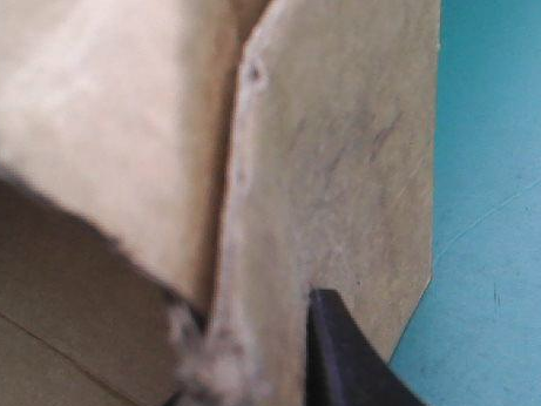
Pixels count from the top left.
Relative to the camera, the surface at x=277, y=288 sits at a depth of 0.090 metres.
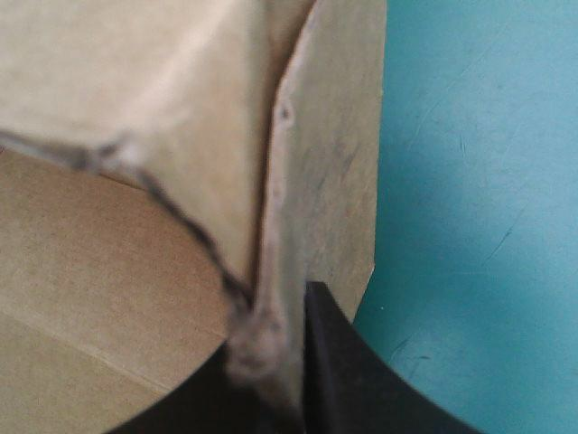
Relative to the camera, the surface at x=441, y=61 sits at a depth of 0.261 metres.
